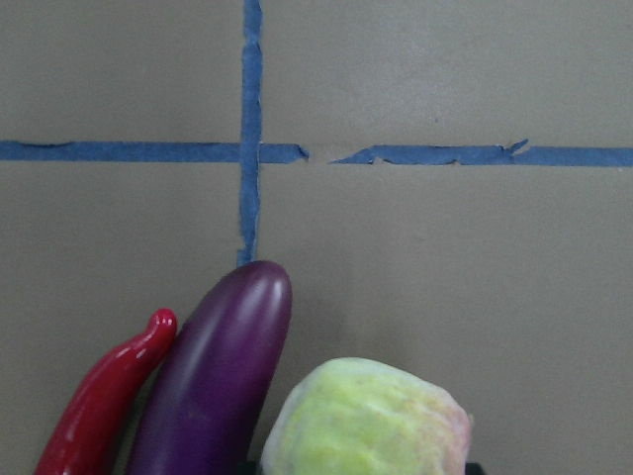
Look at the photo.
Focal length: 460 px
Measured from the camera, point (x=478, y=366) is 20.5 centimetres away.
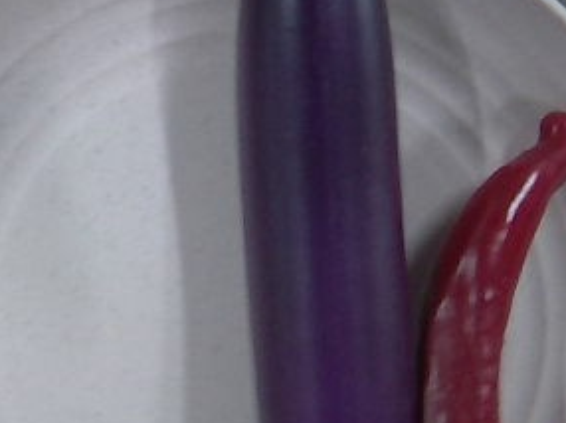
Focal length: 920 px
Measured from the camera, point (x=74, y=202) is 24.6 centimetres away.
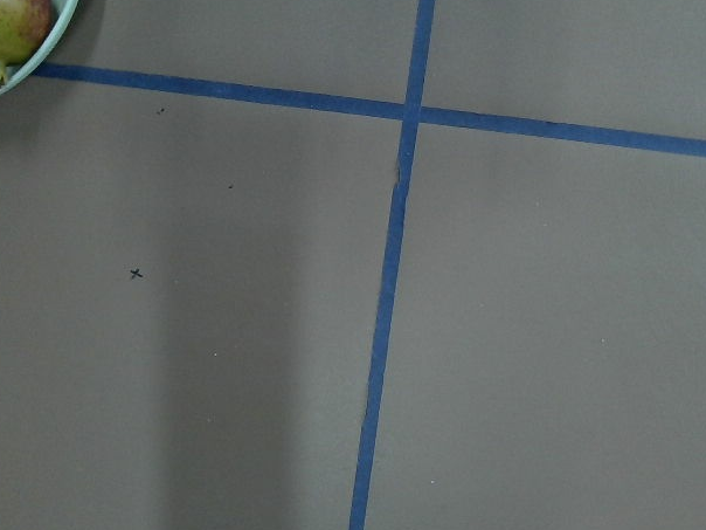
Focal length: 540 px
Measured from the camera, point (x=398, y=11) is 33.4 centimetres away.
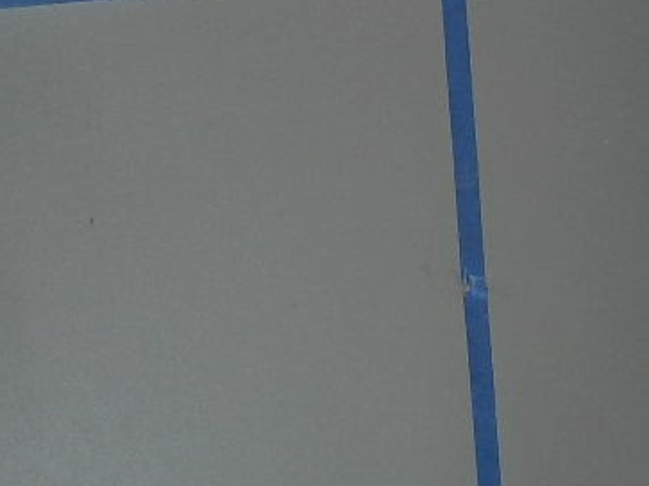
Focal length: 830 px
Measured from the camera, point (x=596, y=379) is 34.7 centimetres away.
